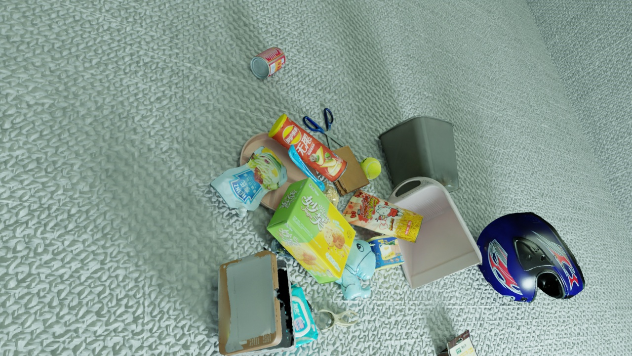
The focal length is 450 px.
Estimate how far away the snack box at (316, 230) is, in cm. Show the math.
Edge pixels: (282, 197), (345, 264)
Physical span ≈ 22.1 cm
Apparent span = √((345 − 282)² + (264 − 197)²) = 92 px
Distance = focal length × physical span ÷ apparent span = 450 × 22.1 ÷ 92 = 108.1 cm
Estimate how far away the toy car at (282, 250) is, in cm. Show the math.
Edge pixels: (272, 239), (292, 259)
Physical span ≈ 6.6 cm
Apparent span = √((292 − 272)² + (259 − 239)²) = 28 px
Distance = focal length × physical span ÷ apparent span = 450 × 6.6 ÷ 28 = 106.1 cm
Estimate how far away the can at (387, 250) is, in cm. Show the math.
Edge pixels: (381, 235), (391, 267)
Physical span ≈ 9.1 cm
Apparent span = √((391 − 381)² + (267 − 235)²) = 34 px
Distance = focal length × physical span ÷ apparent span = 450 × 9.1 ÷ 34 = 120.4 cm
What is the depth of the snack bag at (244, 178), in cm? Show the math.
Edge pixels: (224, 202), (278, 157)
Physical span ≈ 16.3 cm
Apparent span = √((278 − 224)² + (202 − 157)²) = 70 px
Distance = focal length × physical span ÷ apparent span = 450 × 16.3 ÷ 70 = 104.8 cm
